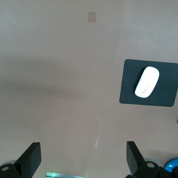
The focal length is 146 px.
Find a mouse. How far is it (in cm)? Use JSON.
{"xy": [147, 81], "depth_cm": 49.6}
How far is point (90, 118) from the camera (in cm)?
55.8
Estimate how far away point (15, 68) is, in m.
0.503
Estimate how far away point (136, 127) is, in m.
0.571
